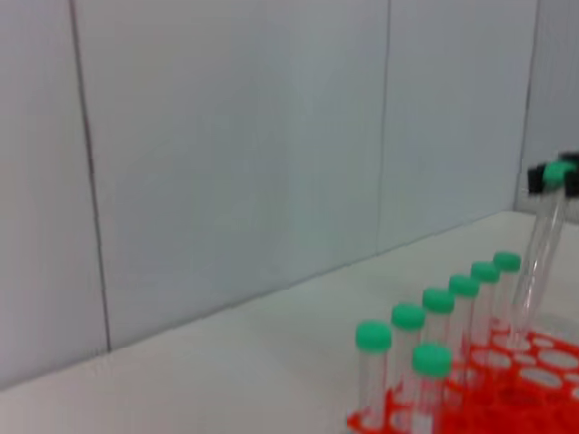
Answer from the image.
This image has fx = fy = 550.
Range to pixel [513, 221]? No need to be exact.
93 centimetres
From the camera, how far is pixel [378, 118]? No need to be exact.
70 centimetres
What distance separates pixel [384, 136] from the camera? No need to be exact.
72 centimetres
